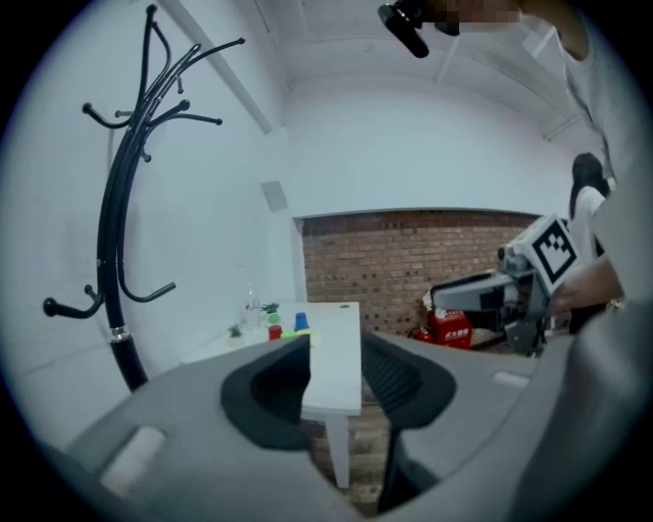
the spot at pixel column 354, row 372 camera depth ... 14.8 in
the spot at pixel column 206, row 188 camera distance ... 21.2 in
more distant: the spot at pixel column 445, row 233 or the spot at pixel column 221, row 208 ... The spot at pixel column 445, row 233
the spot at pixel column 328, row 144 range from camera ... 42.2 in
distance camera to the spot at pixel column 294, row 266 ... 44.9 in
